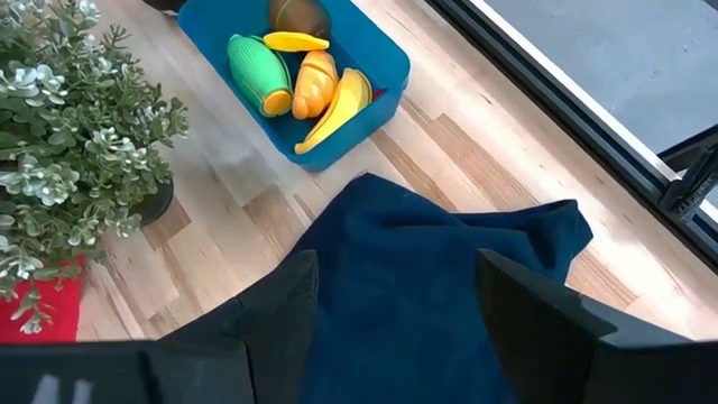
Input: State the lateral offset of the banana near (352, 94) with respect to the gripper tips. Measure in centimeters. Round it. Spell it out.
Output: Left two centimetres
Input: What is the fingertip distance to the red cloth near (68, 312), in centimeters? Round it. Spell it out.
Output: Thirty-five centimetres
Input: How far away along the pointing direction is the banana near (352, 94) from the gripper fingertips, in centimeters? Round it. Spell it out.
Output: Twenty-four centimetres
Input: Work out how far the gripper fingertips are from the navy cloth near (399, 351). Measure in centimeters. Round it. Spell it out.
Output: Twenty-one centimetres
